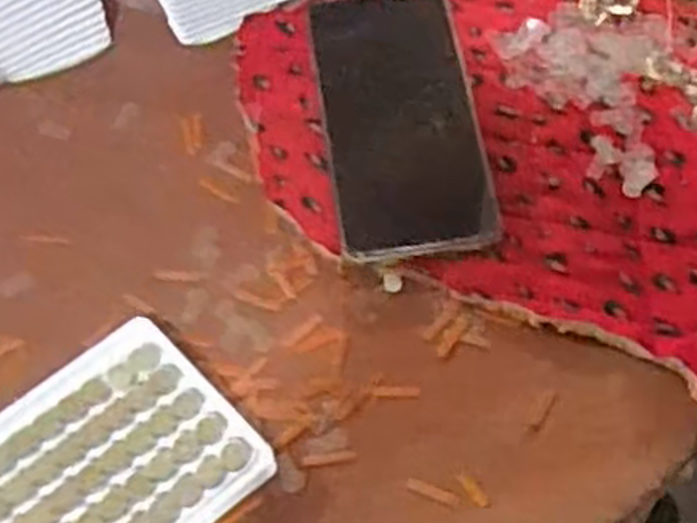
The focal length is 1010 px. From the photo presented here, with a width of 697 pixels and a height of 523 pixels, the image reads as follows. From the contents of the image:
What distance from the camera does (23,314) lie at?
482 mm

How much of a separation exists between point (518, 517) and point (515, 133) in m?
0.20

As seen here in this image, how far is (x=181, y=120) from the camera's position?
53.5 centimetres

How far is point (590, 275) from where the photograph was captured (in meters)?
0.46

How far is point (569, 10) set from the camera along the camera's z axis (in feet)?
1.83

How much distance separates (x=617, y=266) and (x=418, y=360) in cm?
10.4

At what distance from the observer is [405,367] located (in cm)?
45.0

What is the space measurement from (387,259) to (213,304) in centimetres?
8.4

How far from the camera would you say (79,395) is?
1.433 ft

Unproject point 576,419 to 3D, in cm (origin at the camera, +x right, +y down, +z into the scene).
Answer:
(9.9, 6.9, 42.9)

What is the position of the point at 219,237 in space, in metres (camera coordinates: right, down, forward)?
(-0.061, -0.011, 0.498)

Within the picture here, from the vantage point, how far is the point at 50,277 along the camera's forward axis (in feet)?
1.61

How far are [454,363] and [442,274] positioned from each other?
46 mm

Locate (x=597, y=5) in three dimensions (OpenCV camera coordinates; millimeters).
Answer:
(138, -141, 552)

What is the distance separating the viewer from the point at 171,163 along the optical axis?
521mm

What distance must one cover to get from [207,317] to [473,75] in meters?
0.19

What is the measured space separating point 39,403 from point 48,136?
0.16m

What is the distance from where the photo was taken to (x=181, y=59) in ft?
1.85
